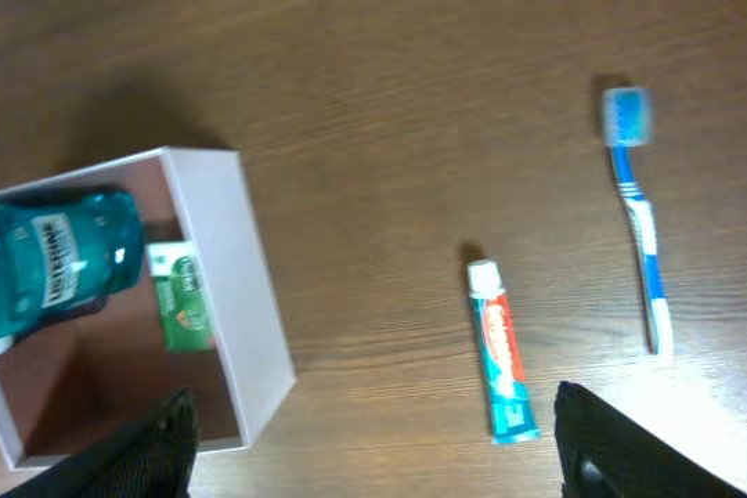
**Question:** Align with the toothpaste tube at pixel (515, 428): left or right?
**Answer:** Right

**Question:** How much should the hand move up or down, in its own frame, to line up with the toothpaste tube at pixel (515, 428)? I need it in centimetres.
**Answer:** 18.9 cm down

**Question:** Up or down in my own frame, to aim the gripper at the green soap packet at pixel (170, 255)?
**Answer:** Down

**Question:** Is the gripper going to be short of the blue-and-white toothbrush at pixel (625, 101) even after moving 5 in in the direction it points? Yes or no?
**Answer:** Yes

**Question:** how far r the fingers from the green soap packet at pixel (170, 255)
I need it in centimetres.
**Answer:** 28.5 cm

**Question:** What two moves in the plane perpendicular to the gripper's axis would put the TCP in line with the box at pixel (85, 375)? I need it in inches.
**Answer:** 9.9 in to the left; 7.7 in down

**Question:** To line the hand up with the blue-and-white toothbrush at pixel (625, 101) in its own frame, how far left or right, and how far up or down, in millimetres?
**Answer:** 163 mm to the right; 38 mm up

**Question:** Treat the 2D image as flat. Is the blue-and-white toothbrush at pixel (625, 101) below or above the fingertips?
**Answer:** Above

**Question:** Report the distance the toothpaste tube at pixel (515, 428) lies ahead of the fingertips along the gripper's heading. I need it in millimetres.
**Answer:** 175 mm

